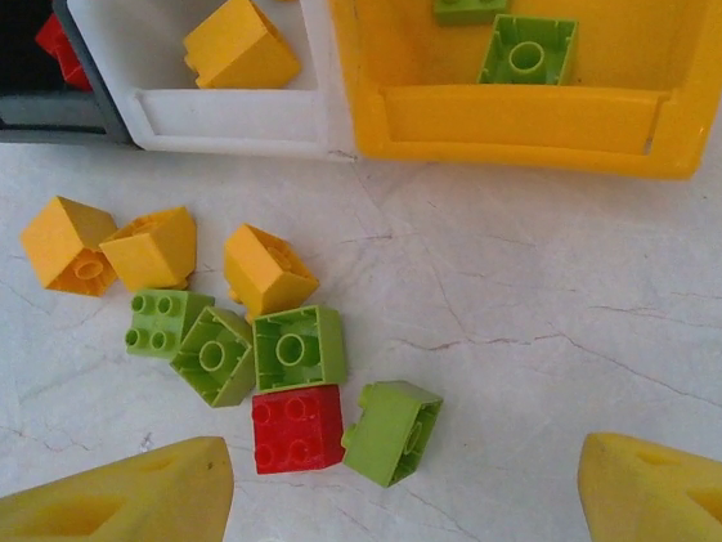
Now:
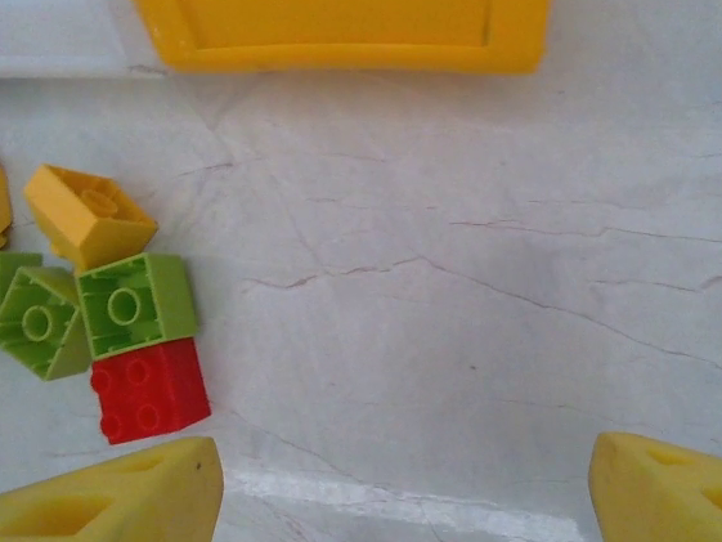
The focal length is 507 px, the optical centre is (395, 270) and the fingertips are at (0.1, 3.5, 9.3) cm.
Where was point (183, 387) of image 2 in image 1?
[330, 429]
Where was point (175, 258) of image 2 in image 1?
[335, 312]
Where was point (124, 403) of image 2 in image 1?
[279, 436]
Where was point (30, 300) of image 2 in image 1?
[209, 335]
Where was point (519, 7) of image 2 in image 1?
[682, 126]
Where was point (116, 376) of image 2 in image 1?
[275, 411]
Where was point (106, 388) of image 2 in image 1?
[264, 420]
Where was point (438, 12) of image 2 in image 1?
[605, 125]
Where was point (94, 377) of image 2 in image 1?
[255, 410]
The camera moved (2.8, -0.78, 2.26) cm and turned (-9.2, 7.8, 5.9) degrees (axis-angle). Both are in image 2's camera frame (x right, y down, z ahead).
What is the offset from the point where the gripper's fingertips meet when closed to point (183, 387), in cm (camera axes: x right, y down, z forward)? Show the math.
Match in image 1: (330, 429)
Lens distortion: small
Corrected for the turn = (330, 429) rotated by (9.2, -7.8, -5.9) degrees = (275, 355)
Shift in x = 275 − 183 = 92 px
Pixels from centre = 275 − 395 = -120 px
Depth = (focal length × move right − pixels from centre × move ahead) ÷ shift = (507 × 2.8 − (-120) × 2.26) ÷ 92 = (1419.6 − (-271.2)) ÷ 92 = 1690.8 ÷ 92 = 18.4 cm
Right of the camera = (x − centre x) × depth ÷ focal length = (183 − 395) × 18.4 ÷ 507 = -7.7 cm
Down from the camera = (y − centre y) × depth ÷ focal length = (387 − 270) × 18.4 ÷ 507 = 4.2 cm
From the fingertips = (right, down, depth) − fingertips = (-7.7, 4.2, 18.4) − (0.1, 3.5, 9.3) = (-7.8, 0.7, 9.1) cm
Between the fingers? no
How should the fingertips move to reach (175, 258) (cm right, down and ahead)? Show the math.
Match in image 1: (335, 312)
Lens distortion: small
Corrected for the turn = (335, 312) rotated by (9.2, -7.8, -5.9) degrees = (264, 240)
Shift in x = 264 − 175 = 89 px
Pixels from centre = 264 − 395 = -131 px
Depth = (focal length × move right − pixels from centre × move ahead) ÷ shift = (507 × 2.8 − (-131) × 2.26) ÷ 89 = (1419.6 − (-296.06)) ÷ 89 = 1715.66 ÷ 89 = 19.3 cm
Right of the camera = (x − centre x) × depth ÷ focal length = (175 − 395) × 19.3 ÷ 507 = -8.4 cm
Down from the camera = (y − centre y) × depth ÷ focal length = (258 − 270) × 19.3 ÷ 507 = -0.5 cm
From the fingertips = (right, down, depth) − fingertips = (-8.4, -0.5, 19.3) − (0.1, 3.5, 9.3) = (-8.5, -4.0, 10.0) cm
Between the fingers? no
